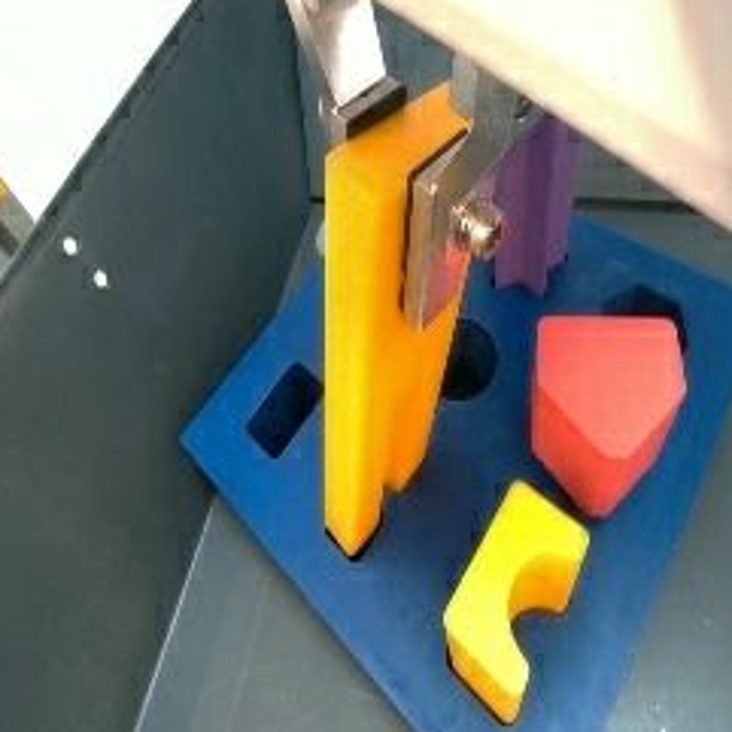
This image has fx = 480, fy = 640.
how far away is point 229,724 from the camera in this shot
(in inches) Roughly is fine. 10 in.
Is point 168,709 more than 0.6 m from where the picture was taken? No.
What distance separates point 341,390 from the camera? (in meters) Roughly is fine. 0.17 m.
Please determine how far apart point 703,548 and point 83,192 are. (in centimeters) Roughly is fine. 36 cm.
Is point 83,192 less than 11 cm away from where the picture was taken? No.
